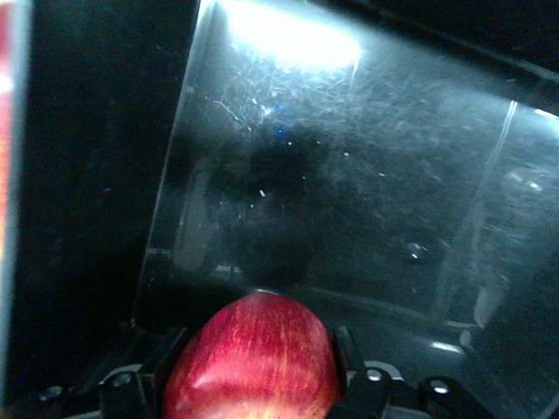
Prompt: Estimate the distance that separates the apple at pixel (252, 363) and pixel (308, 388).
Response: approximately 20 mm

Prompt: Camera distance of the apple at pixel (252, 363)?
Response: approximately 112 mm

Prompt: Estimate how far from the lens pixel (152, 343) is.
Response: approximately 213 mm

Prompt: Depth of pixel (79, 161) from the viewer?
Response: approximately 111 mm

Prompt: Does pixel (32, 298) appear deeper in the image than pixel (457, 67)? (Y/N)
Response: N

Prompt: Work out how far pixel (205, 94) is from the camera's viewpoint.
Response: approximately 172 mm

